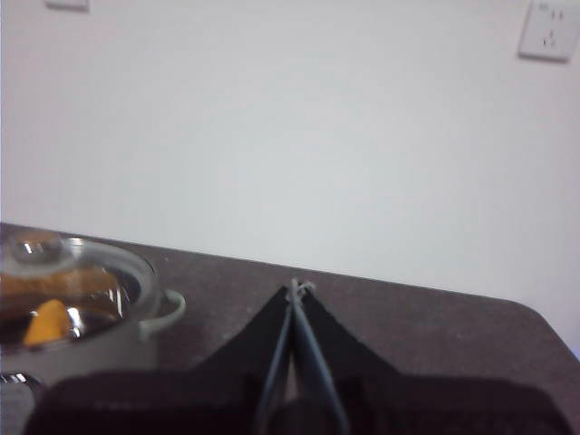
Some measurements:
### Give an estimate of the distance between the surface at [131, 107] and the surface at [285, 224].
About 385 millimeters.

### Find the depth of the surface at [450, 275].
Close to 851 millimeters.

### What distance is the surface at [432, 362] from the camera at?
Maybe 619 millimeters.

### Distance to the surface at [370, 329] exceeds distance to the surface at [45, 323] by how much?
My estimate is 238 millimeters.

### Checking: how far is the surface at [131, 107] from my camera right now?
It's 813 millimeters away.

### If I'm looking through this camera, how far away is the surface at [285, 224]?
The camera is 859 millimeters from the surface at [285, 224].

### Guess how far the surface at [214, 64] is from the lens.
Somewhere near 775 millimeters.

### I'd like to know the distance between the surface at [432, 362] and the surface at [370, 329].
108 millimeters or so.

